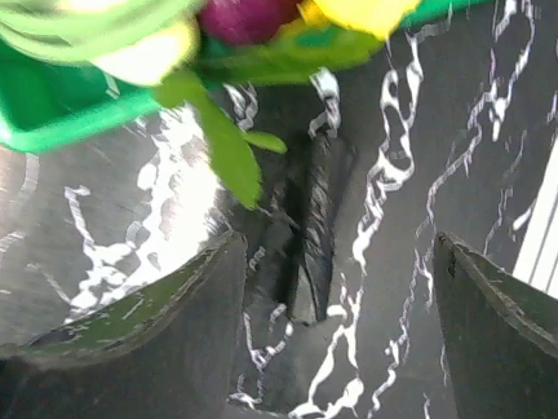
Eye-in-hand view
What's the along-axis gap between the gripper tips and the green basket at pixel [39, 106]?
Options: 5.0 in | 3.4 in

5.0 in

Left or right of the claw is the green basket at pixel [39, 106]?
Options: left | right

left

